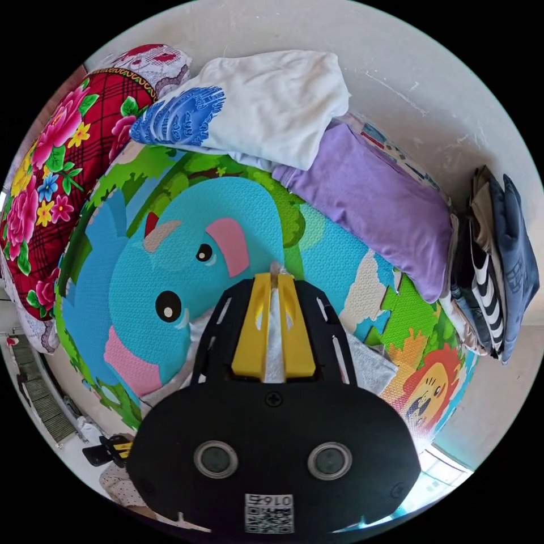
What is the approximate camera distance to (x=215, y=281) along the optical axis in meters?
0.285

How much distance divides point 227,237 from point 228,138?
0.188 metres

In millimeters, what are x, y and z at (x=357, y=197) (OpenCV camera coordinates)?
(172, -167, 283)

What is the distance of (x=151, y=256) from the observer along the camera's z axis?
276mm

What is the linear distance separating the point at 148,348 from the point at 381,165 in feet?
2.318

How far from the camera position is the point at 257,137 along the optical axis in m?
0.203

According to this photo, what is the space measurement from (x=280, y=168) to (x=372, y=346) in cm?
40.9

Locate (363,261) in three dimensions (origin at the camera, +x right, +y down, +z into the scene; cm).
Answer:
(19.0, -3.5, 31.0)

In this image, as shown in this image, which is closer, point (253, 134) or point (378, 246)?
point (253, 134)

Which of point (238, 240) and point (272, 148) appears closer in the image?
point (272, 148)

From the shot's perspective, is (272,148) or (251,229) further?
(251,229)

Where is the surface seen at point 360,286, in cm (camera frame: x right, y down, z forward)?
(17.8, 1.8, 30.4)

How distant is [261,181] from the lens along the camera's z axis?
30.6 cm

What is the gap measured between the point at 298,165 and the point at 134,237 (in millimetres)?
375

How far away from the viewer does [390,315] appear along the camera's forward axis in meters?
0.303

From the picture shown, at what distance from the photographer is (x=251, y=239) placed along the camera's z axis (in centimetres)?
29.6

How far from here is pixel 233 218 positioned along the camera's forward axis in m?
0.296

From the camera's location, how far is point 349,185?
0.281 meters

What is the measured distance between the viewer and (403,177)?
30.5 cm

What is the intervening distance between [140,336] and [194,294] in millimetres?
169

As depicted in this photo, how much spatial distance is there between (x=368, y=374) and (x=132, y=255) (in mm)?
575
